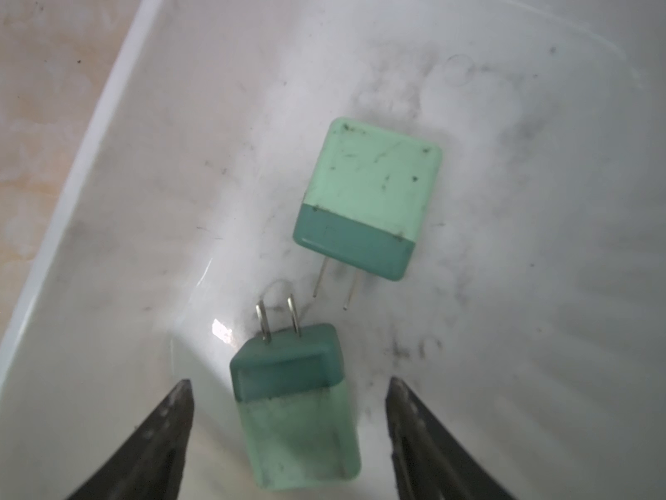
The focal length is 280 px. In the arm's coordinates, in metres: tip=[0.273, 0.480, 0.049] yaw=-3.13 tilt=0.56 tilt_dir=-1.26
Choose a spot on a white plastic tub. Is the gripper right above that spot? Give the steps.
White plastic tub: at (536, 323)
Spot straight below the gripper: (297, 397)
Error right in the picture: about 0.090 m
Error up in the picture: about 0.024 m
Picture right, in the arm's axes = (cos(yaw), sin(yaw)) = (cos(-3.13), sin(-3.13)) = (-1.000, -0.012)
Picture up, in the arm's axes = (-sin(yaw), cos(yaw)) = (0.012, -1.000)
Move = error right * picture right + error up * picture up = 0.090 * (-1.000, -0.012) + 0.024 * (0.012, -1.000) = (-0.090, -0.025) m
Goal = tip + move = (0.273, 0.480) + (-0.090, -0.025) = (0.183, 0.455) m
Distance to move = sqrt((-0.090)^2 + (-0.025)^2) = 0.093 m
Lined up (within 0.02 m)? 0.093 >= 0.02, so no
